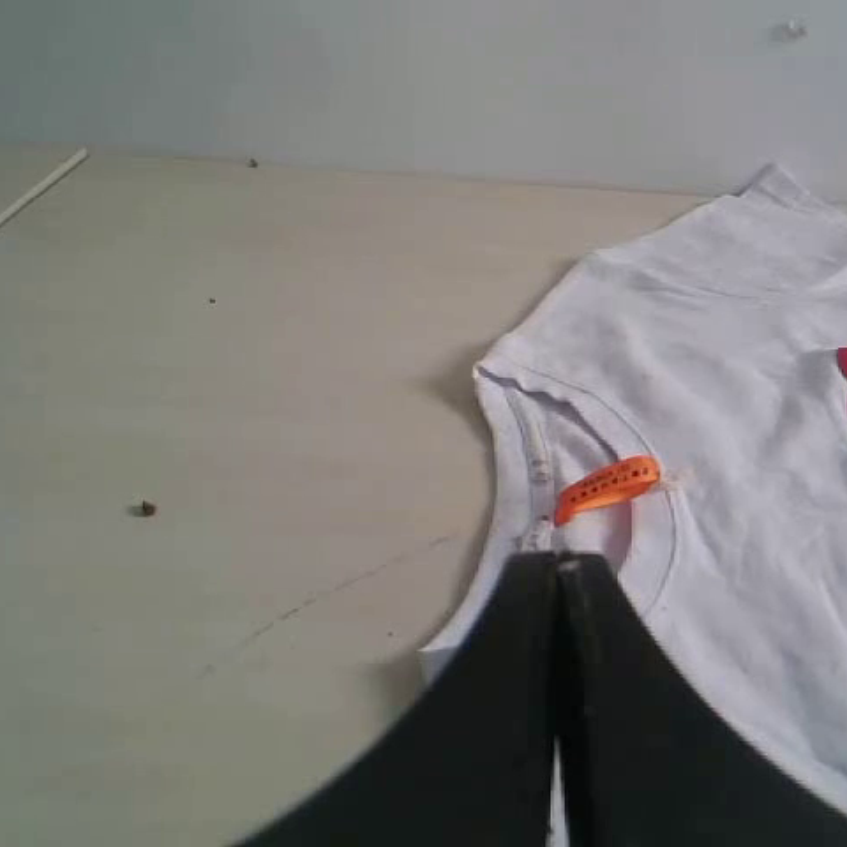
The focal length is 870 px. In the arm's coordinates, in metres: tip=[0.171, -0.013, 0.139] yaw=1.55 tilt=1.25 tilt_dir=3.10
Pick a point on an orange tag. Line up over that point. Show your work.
Orange tag: at (607, 486)
Spot straight below the gripper: below the image
Offset right in the image ≈ 0.032 m
Offset up in the image ≈ 0.187 m
Image right, in the arm's axes = (cos(yaw), sin(yaw)) = (cos(1.55), sin(1.55)) = (0.021, 1.000)
Image up, in the arm's axes = (-sin(yaw), cos(yaw)) = (-1.000, 0.021)
Move = offset right × image right + offset up × image up = 0.032 × (0.021, 1.000) + 0.187 × (-1.000, 0.021) = (-0.186, 0.036) m
Goal = tip + move = (0.171, -0.013) + (-0.186, 0.036) = (-0.015, 0.023) m
Distance to move = √((-0.186)² + 0.036²) = 0.189 m
Already lined up (within 0.02 m)? 0.189 ≥ 0.02, so no
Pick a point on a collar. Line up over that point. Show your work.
Collar: at (533, 438)
Spot straight below the gripper: below the image
Offset right in the image ≈ 0.001 m
Offset up in the image ≈ 0.233 m
Image right, in the arm's axes = (cos(yaw), sin(yaw)) = (cos(1.55), sin(1.55)) = (0.021, 1.000)
Image up, in the arm's axes = (-sin(yaw), cos(yaw)) = (-1.000, 0.021)
Move = offset right × image right + offset up × image up = 0.001 × (0.021, 1.000) + 0.233 × (-1.000, 0.021) = (-0.233, 0.006) m
Goal = tip + move = (0.171, -0.013) + (-0.233, 0.006) = (-0.062, -0.007) m
Distance to move = √((-0.233)² + 0.006²) = 0.233 m
Already lined up (within 0.02 m)? 0.233 ≥ 0.02, so no
